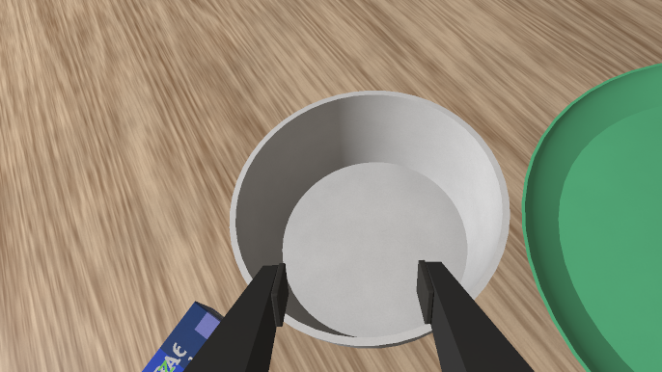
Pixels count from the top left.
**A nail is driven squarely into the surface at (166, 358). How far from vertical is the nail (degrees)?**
about 0 degrees

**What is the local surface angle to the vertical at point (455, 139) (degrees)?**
about 3 degrees

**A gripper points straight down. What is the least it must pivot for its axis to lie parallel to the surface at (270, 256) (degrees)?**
about 8 degrees

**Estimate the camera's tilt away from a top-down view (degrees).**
about 30 degrees

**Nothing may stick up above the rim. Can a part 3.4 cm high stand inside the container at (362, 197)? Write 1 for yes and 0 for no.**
1

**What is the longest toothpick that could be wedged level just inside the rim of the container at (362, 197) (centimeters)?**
about 12.5 cm

